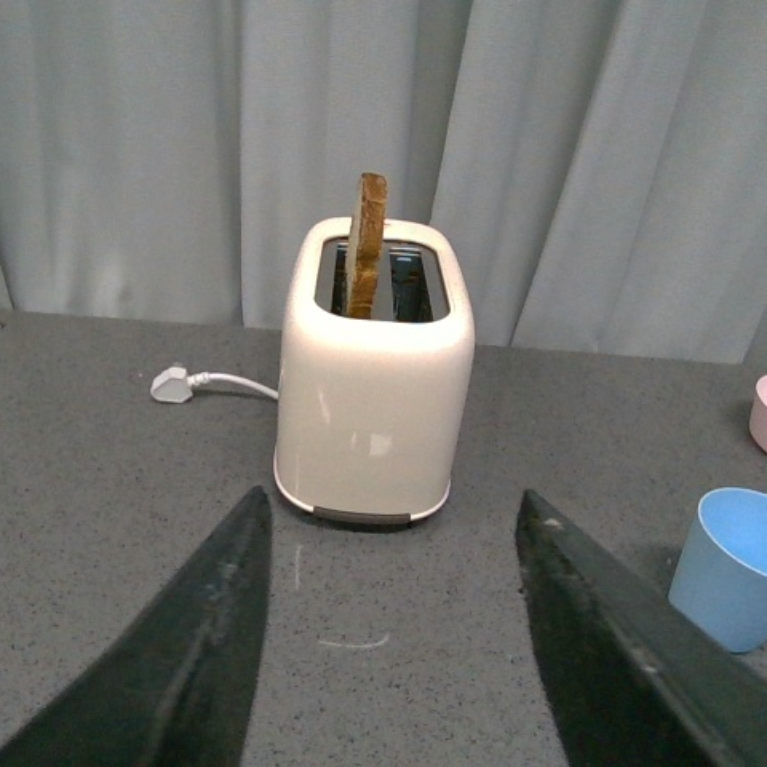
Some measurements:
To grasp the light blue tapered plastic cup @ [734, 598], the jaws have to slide right.
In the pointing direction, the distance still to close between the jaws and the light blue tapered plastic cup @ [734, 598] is 182 mm.
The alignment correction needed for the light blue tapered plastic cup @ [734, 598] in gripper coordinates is 230 mm right and 224 mm down.
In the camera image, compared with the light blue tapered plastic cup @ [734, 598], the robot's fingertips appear higher.
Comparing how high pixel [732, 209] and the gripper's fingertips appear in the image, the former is higher.
